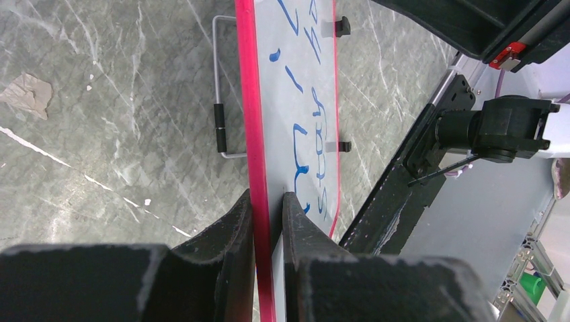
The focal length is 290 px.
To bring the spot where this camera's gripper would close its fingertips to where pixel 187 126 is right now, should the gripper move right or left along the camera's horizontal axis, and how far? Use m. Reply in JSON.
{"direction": "left", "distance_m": 0.097}

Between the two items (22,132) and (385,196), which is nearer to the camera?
(22,132)

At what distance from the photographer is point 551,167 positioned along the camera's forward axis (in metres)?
0.721

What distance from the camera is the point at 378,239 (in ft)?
1.527

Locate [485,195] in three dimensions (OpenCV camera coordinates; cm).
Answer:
(42.2, 6.9, 60.1)

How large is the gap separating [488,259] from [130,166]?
2.415 ft

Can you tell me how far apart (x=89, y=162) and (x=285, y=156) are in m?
0.224

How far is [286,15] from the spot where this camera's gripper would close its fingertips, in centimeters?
9.5

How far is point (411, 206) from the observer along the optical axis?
19.24 inches

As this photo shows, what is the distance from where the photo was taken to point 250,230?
10.3 centimetres

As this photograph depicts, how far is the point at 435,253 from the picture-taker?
1.781 ft

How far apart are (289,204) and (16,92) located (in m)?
0.270

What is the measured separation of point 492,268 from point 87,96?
82.3cm

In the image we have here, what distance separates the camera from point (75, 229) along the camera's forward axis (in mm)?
274

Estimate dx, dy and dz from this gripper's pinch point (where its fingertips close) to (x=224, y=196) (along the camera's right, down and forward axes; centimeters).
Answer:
(-6.4, 2.2, 18.9)

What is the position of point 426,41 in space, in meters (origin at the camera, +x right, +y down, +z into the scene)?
(0.230, -0.197, 0.465)

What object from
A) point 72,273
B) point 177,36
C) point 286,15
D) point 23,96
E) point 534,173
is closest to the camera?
point 72,273

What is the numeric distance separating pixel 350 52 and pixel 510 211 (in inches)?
22.50

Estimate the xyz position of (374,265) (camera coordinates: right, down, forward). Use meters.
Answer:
(0.010, 0.012, 0.034)

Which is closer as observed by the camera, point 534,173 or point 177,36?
point 177,36

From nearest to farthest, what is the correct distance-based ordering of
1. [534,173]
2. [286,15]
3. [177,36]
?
1. [286,15]
2. [177,36]
3. [534,173]

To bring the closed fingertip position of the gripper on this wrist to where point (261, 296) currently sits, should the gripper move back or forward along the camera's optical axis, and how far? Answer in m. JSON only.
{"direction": "back", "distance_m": 0.031}

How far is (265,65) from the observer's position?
0.118 m

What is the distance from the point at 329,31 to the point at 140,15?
0.192 m

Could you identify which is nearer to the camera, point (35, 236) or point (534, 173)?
point (35, 236)

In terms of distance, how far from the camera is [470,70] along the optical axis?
1.713ft

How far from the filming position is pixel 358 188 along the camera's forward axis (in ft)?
1.430
